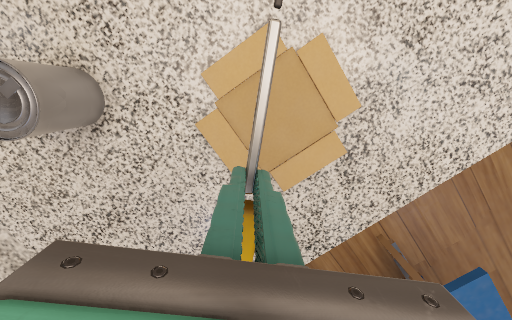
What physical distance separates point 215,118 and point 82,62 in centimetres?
23.3

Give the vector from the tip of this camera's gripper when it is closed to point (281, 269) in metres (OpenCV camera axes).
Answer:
(0.014, 0.017, -0.134)

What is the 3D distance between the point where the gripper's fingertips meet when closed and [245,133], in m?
0.215

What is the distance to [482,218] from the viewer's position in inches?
61.24

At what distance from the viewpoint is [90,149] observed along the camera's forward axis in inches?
16.44

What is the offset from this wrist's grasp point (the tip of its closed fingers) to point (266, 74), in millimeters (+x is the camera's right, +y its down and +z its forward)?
(14, -83, -33)

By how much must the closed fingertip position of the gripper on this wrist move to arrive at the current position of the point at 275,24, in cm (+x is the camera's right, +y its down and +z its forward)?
(2.0, -11.6, -4.3)

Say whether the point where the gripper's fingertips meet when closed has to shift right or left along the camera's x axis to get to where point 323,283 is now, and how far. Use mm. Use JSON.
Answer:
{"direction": "right", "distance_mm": 27}

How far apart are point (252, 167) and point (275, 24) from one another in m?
0.109

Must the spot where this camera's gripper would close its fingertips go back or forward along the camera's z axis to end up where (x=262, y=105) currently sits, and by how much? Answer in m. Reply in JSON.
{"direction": "back", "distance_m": 0.027}

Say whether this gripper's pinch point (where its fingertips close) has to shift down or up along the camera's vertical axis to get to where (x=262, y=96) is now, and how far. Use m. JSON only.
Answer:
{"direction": "up", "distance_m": 0.068}

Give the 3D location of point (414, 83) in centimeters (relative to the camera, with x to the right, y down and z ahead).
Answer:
(27.5, -13.3, 39.8)

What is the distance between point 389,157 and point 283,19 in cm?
31.2

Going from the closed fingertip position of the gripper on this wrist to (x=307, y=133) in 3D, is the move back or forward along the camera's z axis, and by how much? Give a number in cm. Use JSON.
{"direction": "forward", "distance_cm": 20.7}

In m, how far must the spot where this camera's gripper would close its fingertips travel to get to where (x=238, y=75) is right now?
0.237

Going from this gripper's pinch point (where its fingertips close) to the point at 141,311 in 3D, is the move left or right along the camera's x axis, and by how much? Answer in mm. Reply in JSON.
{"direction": "left", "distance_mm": 22}

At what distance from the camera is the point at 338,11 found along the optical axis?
364mm

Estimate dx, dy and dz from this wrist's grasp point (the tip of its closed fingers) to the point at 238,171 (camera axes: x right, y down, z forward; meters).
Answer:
(-0.008, -0.009, -0.020)

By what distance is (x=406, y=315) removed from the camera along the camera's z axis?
0.211 ft

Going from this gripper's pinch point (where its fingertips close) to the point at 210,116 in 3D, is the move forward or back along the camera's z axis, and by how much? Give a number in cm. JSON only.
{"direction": "forward", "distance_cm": 19.2}
